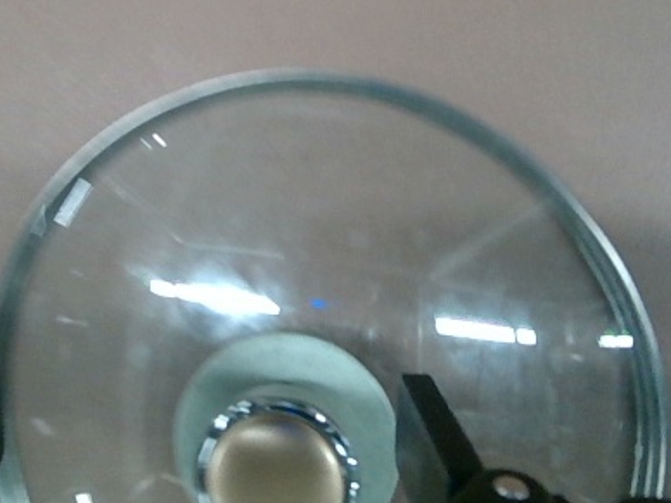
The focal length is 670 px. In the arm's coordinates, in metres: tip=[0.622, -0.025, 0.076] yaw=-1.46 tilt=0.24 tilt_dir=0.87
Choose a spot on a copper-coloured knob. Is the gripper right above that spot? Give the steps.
Copper-coloured knob: pixel (279, 479)
Going straight down, the gripper lands at: (231, 369)
Gap right in the picture: about 0.016 m
Gap up in the picture: about -0.024 m
Picture right, in the arm's axes = (cos(yaw), sin(yaw)) = (cos(-1.46), sin(-1.46)) = (0.111, -0.994)
Picture up, in the arm's axes = (-sin(yaw), cos(yaw)) = (0.994, 0.111)
Move = gap right * picture right + gap up * picture up = 0.016 * (0.111, -0.994) + (-0.024) * (0.994, 0.111) = (-0.022, -0.019) m
Goal = tip + move = (0.622, -0.025) + (-0.022, -0.019) = (0.600, -0.044) m
Length of the move = sqrt((-0.022)^2 + (-0.019)^2) = 0.029 m
Lined up (within 0.02 m)? 0.029 >= 0.02, so no
